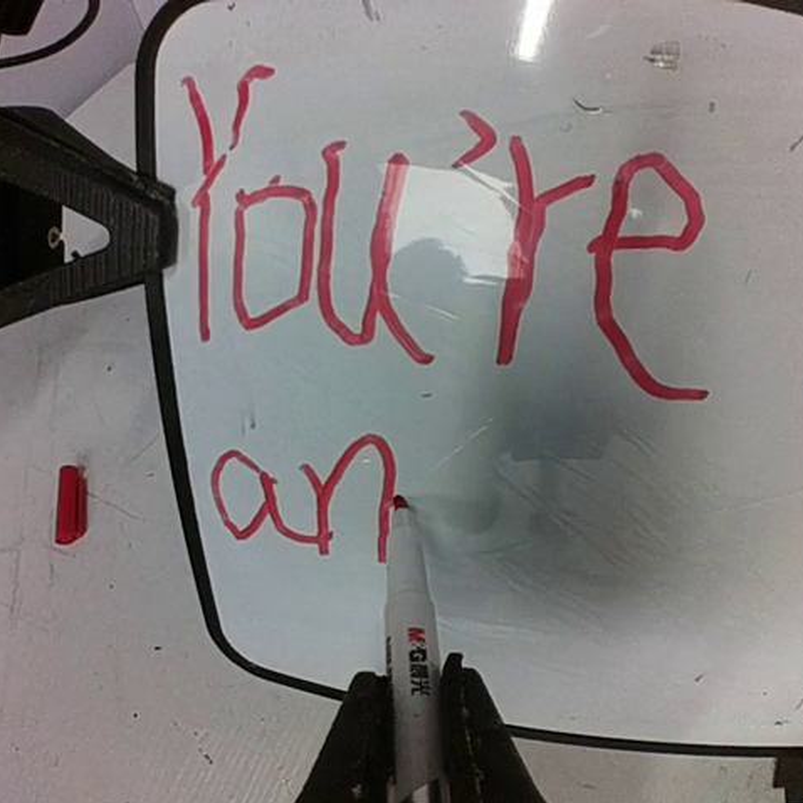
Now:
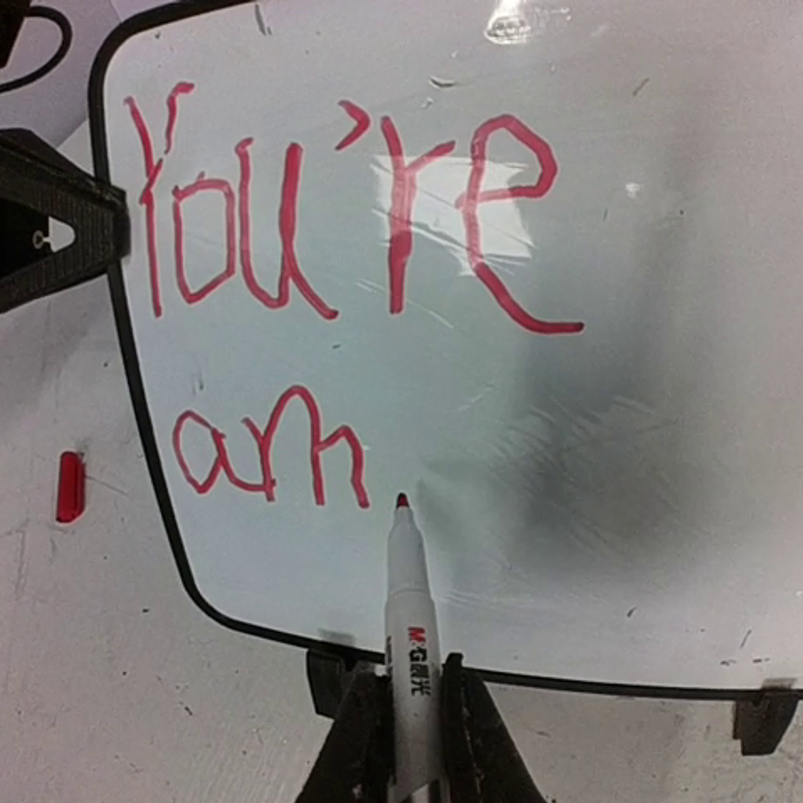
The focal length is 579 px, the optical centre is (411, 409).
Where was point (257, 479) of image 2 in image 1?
[311, 531]
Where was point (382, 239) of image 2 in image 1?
[496, 278]
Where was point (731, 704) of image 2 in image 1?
[774, 760]
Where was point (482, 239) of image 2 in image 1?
[613, 290]
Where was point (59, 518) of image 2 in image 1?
[59, 538]
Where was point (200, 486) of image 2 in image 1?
[240, 532]
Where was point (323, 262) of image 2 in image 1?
[421, 299]
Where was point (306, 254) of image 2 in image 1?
[401, 286]
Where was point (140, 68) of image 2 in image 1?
[205, 42]
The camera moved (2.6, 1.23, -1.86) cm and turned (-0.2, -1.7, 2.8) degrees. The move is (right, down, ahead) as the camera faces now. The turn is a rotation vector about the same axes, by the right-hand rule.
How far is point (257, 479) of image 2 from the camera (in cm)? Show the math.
In image 1: (311, 531)
Lens distortion: small
Without the rotation = (311, 531) rotated by (0.2, 1.7, -2.8) degrees = (335, 533)
Shift in x = 335 - 257 = 78 px
Pixels from centre = 335 - 411 = -76 px
Depth = (focal length * move right - pixels from centre * move ahead) / shift = (579 * 2.6 - (-76) * (-1.86)) / 78 = (1505.4 - 141.36) / 78 = 1364.04 / 78 = 17.5 cm
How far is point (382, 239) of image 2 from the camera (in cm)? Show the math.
In image 1: (496, 278)
Lens distortion: small
Without the rotation = (496, 278) rotated by (0.2, 1.7, -2.8) degrees = (507, 271)
Shift in x = 507 - 382 = 125 px
Pixels from centre = 507 - 411 = 96 px
Depth = (focal length * move right - pixels from centre * move ahead) / shift = (579 * 2.6 - 96 * (-1.86)) / 125 = (1505.4 - (-178.56)) / 125 = 1683.96 / 125 = 13.5 cm
